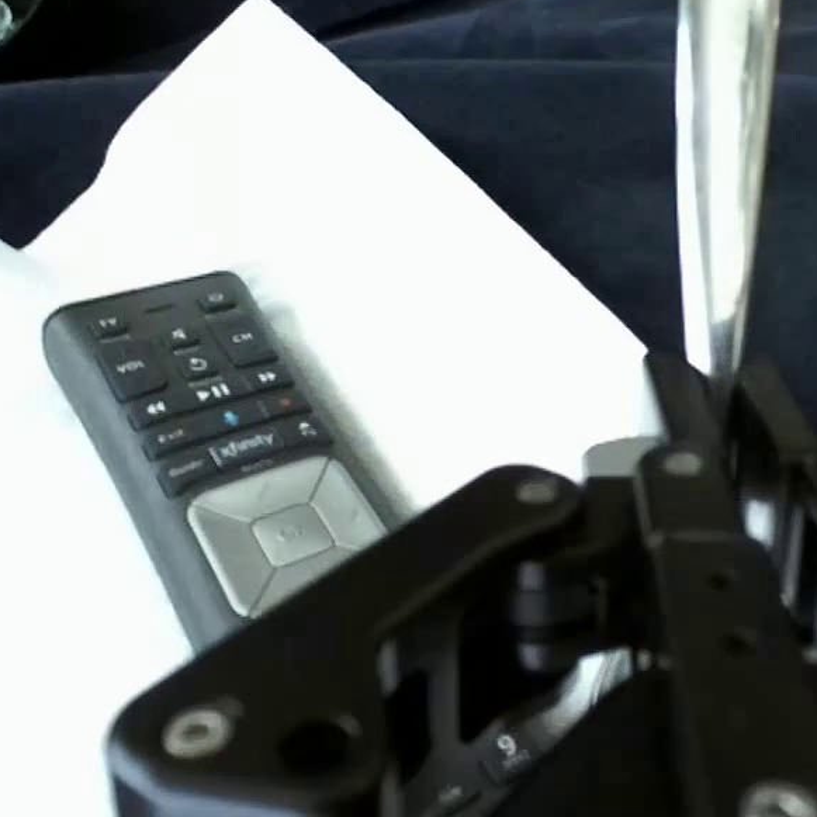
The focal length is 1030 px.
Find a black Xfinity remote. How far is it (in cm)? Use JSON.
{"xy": [249, 495], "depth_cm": 21.9}
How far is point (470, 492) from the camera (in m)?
0.12
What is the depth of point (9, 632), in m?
0.21
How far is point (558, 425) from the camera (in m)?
0.23
